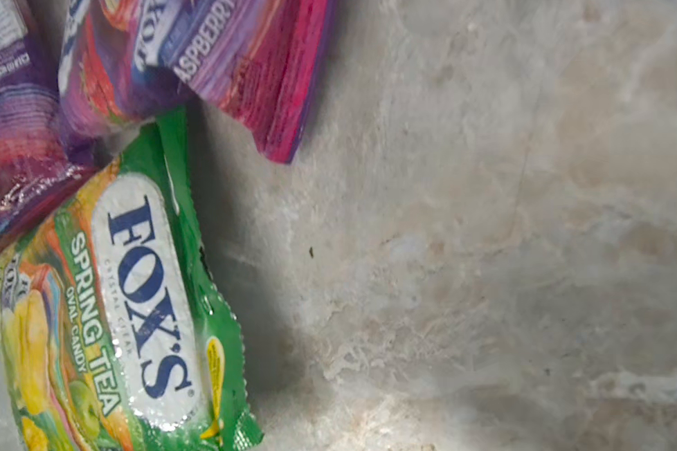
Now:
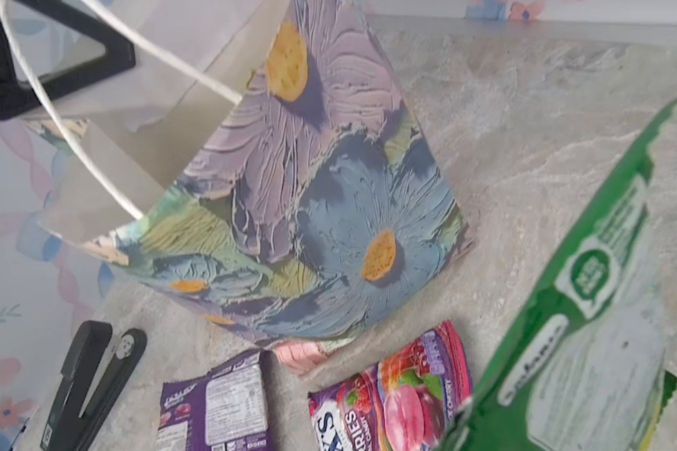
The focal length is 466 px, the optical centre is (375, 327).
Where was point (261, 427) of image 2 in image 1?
[13, 32]
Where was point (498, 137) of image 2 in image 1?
out of view
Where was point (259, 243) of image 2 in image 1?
out of view
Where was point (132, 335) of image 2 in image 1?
out of view
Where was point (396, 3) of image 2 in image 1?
out of view
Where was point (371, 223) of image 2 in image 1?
out of view
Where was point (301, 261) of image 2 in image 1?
out of view
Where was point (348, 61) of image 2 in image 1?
out of view
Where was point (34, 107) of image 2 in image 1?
out of view
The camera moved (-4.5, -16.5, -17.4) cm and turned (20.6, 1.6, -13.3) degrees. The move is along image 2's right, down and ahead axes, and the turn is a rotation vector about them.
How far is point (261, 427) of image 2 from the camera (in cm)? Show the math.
In image 1: (13, 32)
Lens distortion: small, but non-square pixels can throw off triangulation
Depth by eye: about 42.1 cm
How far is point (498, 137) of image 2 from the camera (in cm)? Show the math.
In image 1: out of view, so can't triangulate
Depth by eye: about 45.3 cm
